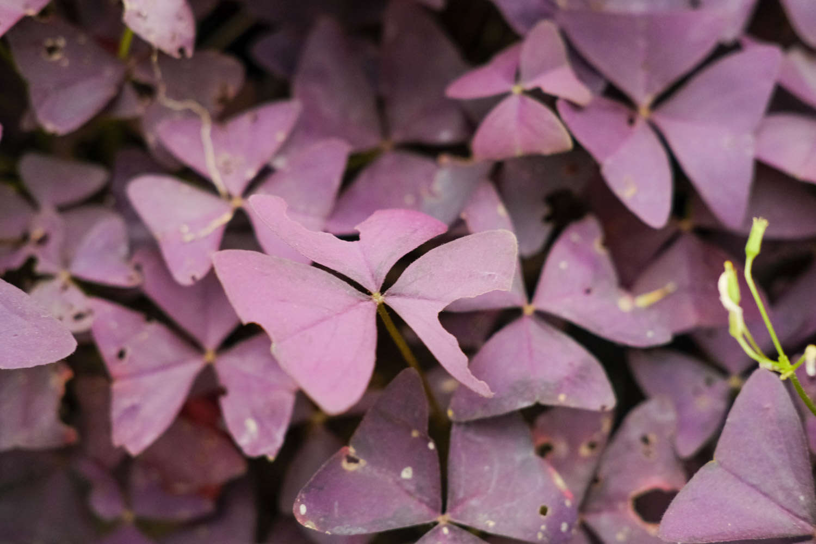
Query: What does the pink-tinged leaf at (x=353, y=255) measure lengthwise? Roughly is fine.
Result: around 4 cm
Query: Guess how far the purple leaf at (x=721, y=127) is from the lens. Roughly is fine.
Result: around 24 cm
